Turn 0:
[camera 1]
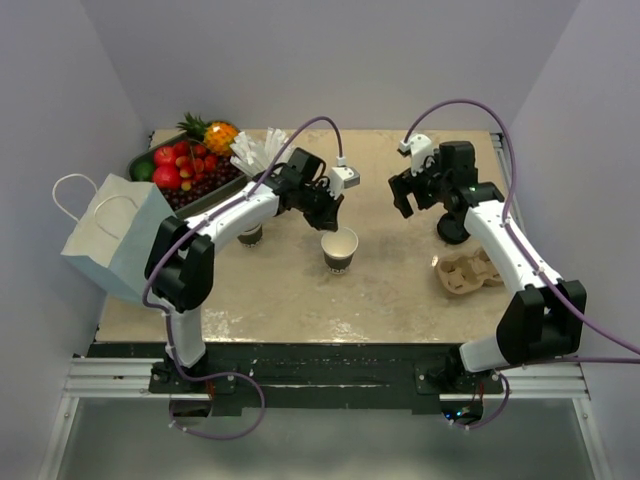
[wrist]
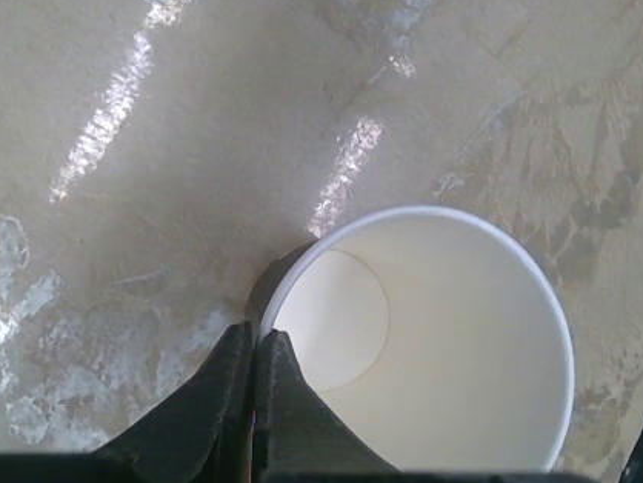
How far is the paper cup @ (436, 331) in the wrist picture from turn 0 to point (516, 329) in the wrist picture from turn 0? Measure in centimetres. Best guess: 3.9 centimeters.
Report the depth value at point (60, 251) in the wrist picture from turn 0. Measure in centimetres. Approximately 23.4 centimeters.
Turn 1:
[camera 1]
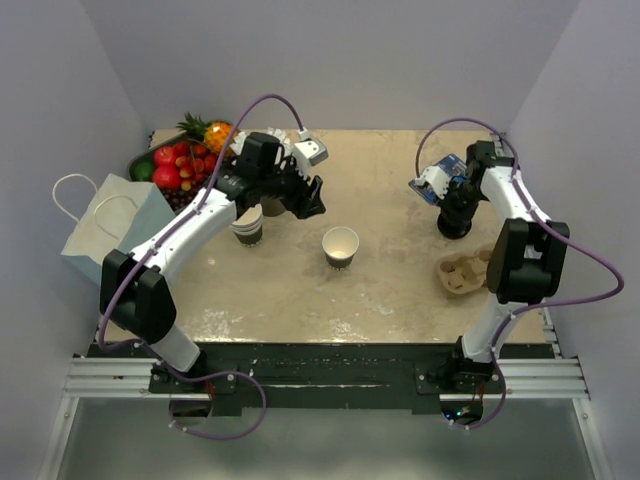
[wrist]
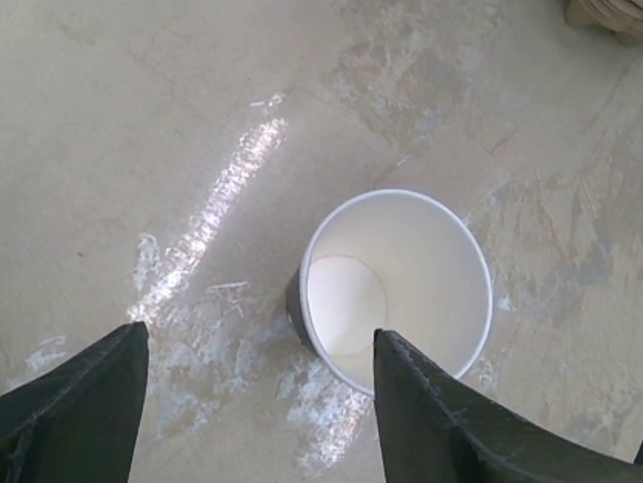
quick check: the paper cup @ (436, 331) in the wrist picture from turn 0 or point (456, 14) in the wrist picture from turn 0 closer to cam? Pretty sure it's the paper cup @ (436, 331) in the wrist picture from turn 0.
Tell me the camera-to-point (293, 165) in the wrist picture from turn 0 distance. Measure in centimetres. Roughly 26.1 centimeters from the viewpoint.
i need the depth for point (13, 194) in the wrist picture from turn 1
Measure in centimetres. Point (13, 194) in the wrist picture from turn 1 sits about 33.3 centimeters away.
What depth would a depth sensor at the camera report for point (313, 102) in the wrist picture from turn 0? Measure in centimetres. The camera is 26.2 centimeters from point (313, 102) in the wrist picture from turn 0.
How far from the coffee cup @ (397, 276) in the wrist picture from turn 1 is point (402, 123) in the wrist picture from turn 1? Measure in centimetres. Around 10.6 centimeters, point to point.
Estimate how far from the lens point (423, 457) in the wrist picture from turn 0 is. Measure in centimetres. About 19.1 centimeters.
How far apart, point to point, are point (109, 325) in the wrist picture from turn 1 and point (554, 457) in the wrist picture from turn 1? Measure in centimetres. Roughly 29.9 centimeters in a straight line.
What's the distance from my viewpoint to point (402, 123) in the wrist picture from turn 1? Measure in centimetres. Somewhere near 39.4 centimeters.
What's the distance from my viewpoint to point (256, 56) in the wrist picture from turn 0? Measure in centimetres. About 25.2 centimeters from the camera.
